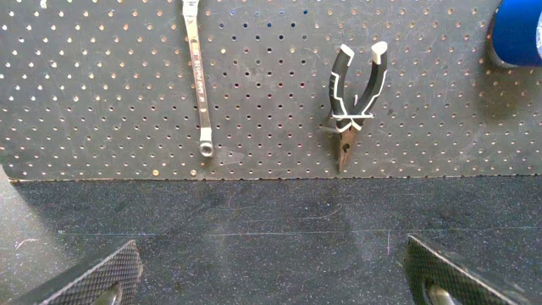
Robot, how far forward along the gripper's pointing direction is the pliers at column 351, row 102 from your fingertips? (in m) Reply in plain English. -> Along the tool axis, the pliers at column 351, row 102 sits beyond the tool tip by 0.262 m.
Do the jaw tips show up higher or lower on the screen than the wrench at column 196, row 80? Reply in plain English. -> The jaw tips are lower in the 2D image.
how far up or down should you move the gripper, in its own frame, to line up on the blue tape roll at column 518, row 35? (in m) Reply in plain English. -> The up/down move of the end effector in its own frame that lines it up with the blue tape roll at column 518, row 35 is 0.058 m up.
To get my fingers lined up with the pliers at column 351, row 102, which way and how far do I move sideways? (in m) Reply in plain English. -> Laterally, the pliers at column 351, row 102 lies away from the gripper tips by 0.089 m right.
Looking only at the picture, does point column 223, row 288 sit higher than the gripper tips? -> No.
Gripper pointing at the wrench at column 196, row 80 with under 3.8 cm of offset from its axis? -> No.
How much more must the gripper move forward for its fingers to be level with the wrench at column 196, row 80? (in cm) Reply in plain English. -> To be level with the wrench at column 196, row 80, the gripper must still advance 23.9 cm.
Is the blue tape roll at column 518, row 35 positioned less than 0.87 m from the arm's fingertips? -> Yes.
